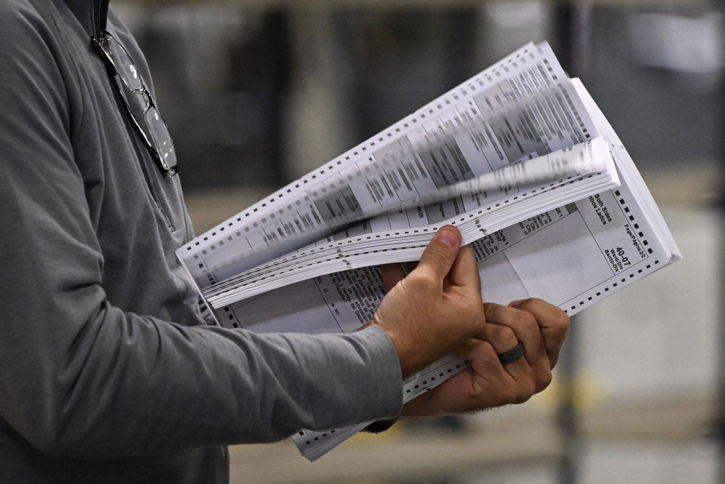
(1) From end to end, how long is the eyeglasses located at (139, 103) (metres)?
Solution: 0.130 m
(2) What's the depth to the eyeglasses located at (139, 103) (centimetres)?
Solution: 88.8 cm
